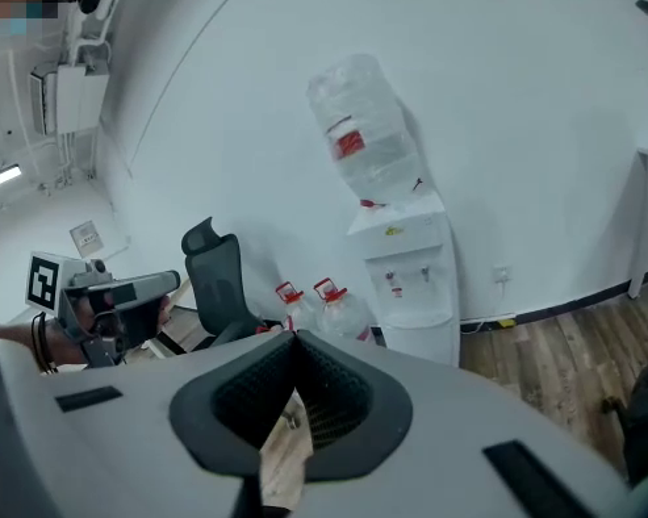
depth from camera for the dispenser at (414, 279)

64.6 cm

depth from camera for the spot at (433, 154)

65.2 cm

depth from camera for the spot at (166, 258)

204.5 cm

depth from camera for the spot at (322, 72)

42.0 cm

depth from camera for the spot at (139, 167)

138.4 cm

